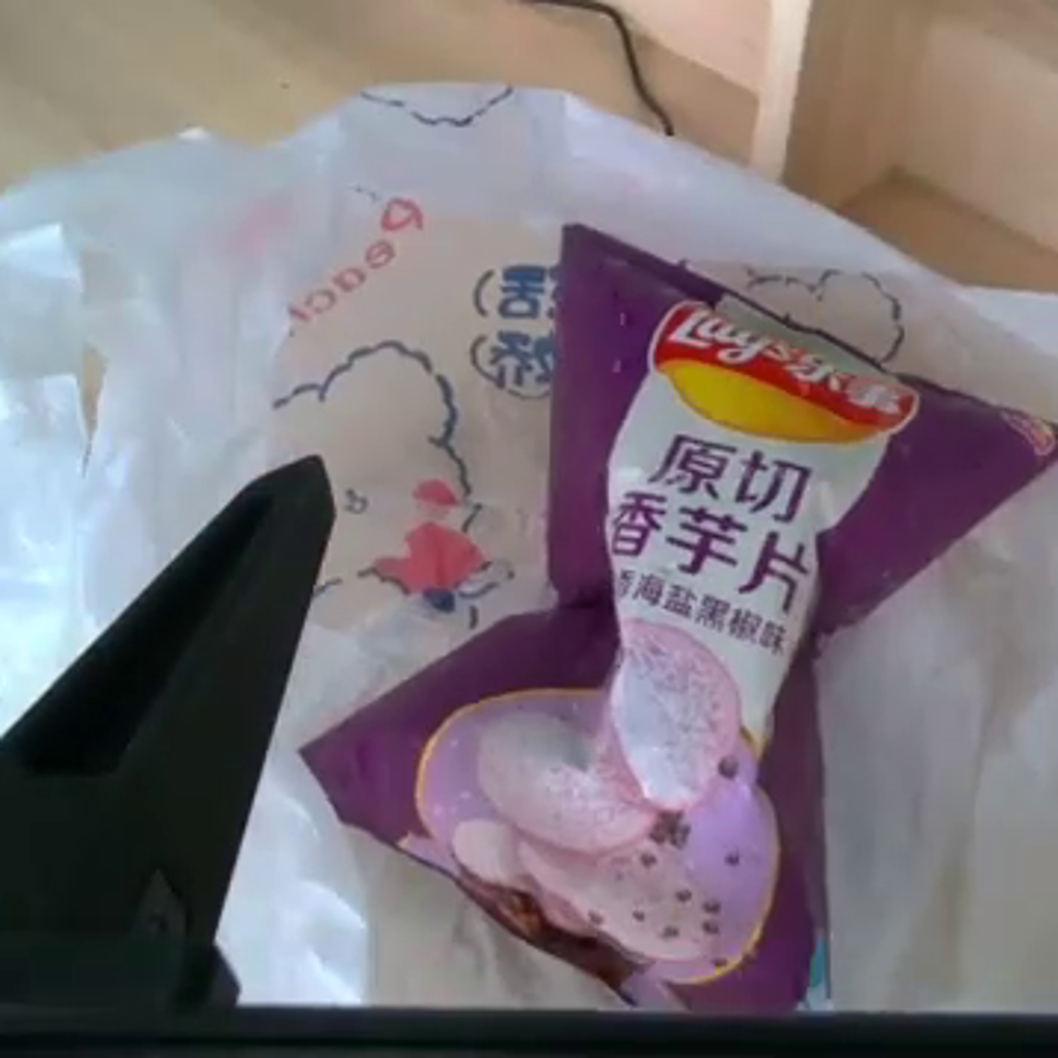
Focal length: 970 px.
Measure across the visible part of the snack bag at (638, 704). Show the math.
True span: about 16.4 cm
Endpoints: (529, 940), (813, 332)
Apparent span = sqrt((813 - 529)^2 + (940 - 332)^2) = 671 px
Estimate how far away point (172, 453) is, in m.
0.199
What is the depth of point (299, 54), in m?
0.590
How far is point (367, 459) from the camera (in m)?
0.366
